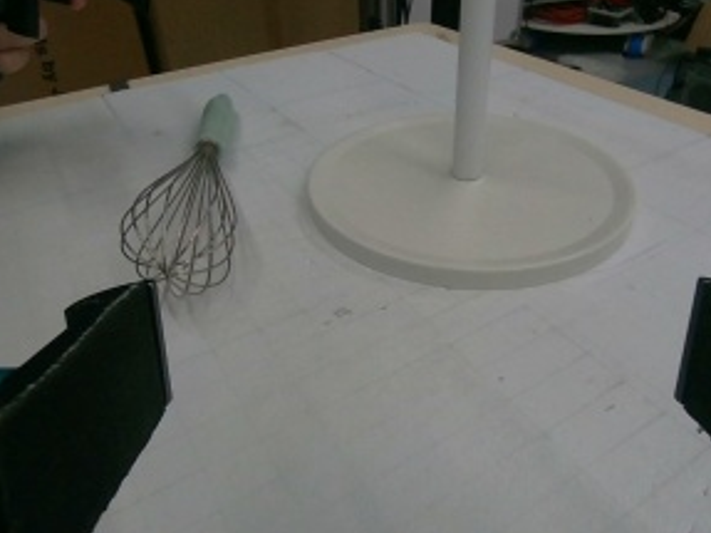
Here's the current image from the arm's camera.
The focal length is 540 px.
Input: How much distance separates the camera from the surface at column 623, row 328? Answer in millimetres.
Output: Estimated at 249 millimetres.
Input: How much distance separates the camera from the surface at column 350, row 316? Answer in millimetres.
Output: Estimated at 266 millimetres.
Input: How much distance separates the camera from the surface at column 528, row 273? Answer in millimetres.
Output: Estimated at 272 millimetres.
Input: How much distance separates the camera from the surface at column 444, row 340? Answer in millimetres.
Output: Estimated at 249 millimetres.
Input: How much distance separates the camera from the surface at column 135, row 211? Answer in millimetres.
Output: Estimated at 357 millimetres.
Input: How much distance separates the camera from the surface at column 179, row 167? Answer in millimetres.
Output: Estimated at 406 millimetres.
